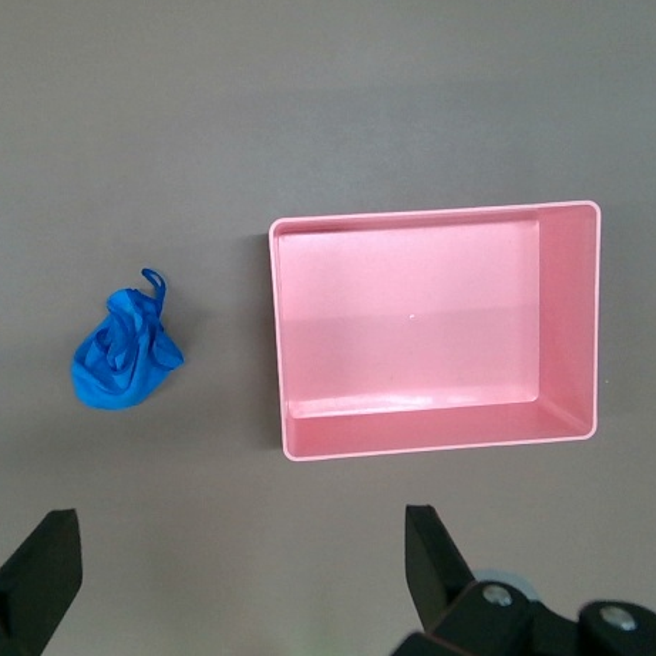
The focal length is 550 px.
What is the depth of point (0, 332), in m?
0.628
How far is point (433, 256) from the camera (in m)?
0.626
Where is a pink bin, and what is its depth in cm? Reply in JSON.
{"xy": [438, 329], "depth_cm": 63.7}
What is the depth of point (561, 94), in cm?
60.7
